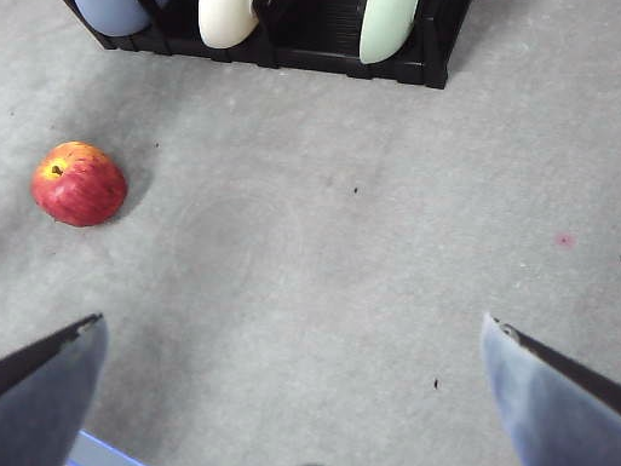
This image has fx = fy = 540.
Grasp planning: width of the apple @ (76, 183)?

76 mm

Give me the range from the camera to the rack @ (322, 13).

540 mm

